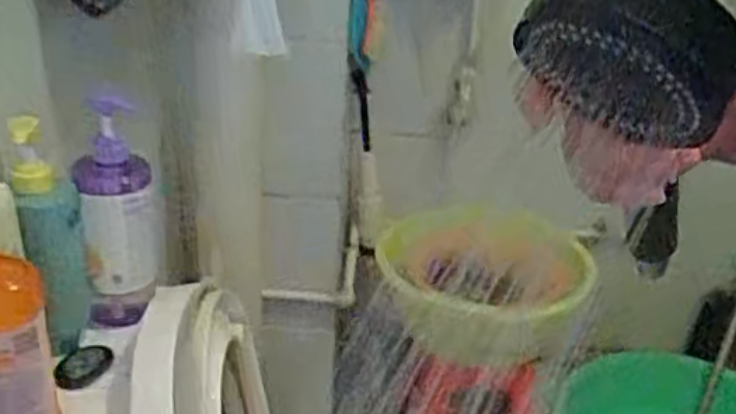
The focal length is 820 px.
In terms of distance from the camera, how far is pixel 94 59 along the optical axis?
1.017m

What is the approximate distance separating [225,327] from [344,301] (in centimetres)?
87.9

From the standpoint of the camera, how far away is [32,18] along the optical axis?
36.20 inches

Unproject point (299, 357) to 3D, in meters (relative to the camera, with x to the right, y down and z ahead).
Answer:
(-0.148, 0.325, 1.783)

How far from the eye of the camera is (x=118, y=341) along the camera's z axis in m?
0.924

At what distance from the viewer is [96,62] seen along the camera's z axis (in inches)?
40.47

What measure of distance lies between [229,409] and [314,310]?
2.591 ft

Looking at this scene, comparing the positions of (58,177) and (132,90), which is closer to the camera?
(58,177)

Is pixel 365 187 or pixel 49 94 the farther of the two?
pixel 365 187

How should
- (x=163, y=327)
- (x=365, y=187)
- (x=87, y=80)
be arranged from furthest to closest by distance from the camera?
(x=365, y=187)
(x=87, y=80)
(x=163, y=327)

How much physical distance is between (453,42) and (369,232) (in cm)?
53.3

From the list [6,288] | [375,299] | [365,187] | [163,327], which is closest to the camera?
[6,288]

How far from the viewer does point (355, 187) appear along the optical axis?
2.074 metres

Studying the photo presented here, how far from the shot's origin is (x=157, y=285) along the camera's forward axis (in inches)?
38.46

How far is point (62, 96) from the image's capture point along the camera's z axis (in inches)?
42.03

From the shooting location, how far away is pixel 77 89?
105.7 centimetres

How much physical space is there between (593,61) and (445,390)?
173.1cm

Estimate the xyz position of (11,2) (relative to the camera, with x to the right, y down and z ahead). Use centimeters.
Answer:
(-37.3, -21.4, 88.8)

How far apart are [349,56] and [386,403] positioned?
2.649 ft

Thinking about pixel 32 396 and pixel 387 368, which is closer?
pixel 32 396

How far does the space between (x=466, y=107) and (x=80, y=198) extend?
1.409 metres

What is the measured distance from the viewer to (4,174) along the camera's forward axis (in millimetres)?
781

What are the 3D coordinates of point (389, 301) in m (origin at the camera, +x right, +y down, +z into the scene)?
(0.048, 0.210, 1.832)
